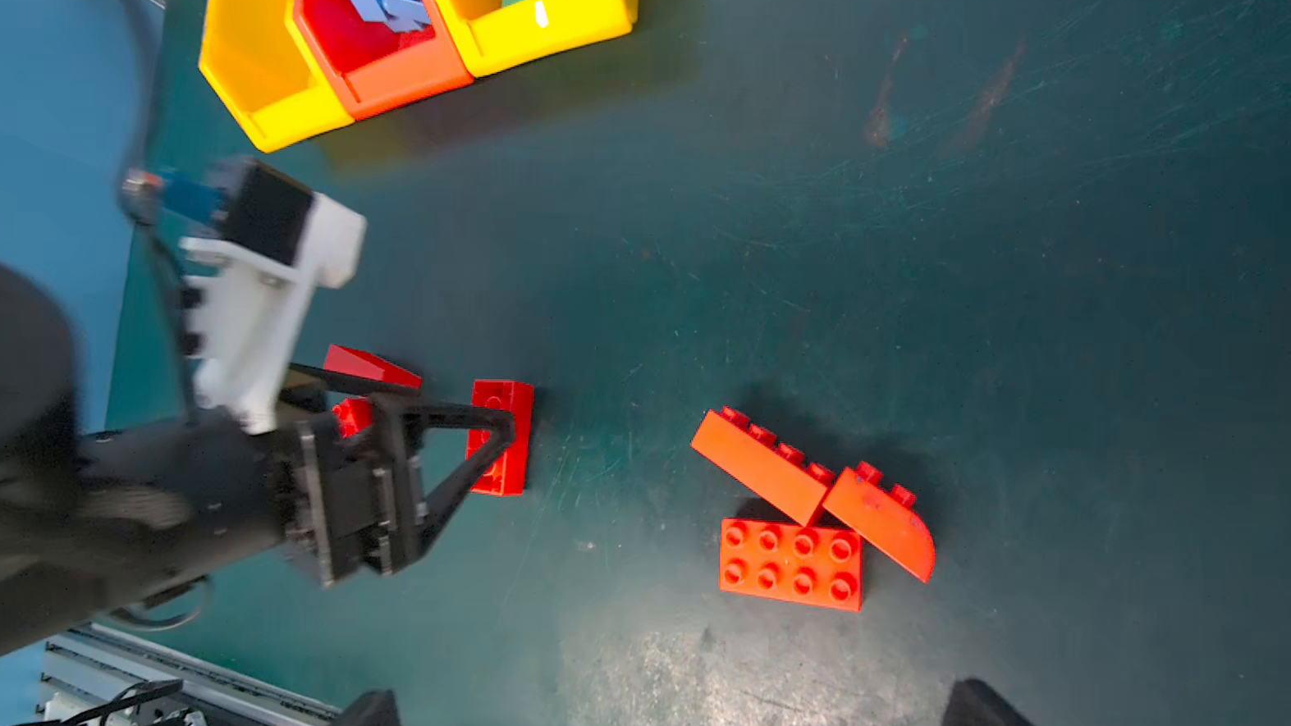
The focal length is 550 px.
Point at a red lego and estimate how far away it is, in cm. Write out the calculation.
Position in the image: (781, 562)
Edges: (720, 557), (861, 572)
Size in pixels = √((861 - 720)² + (572 - 557)²) = 142 px
True size ≈ 6.2 cm
Distance from the camera = focal length × true size / size in pixels = 550 × 6.2 / 142 = 24.0 cm
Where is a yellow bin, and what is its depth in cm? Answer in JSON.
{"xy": [584, 12], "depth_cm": 32.2}
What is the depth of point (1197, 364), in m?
0.212
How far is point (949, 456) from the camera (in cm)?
24.4
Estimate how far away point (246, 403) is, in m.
0.199
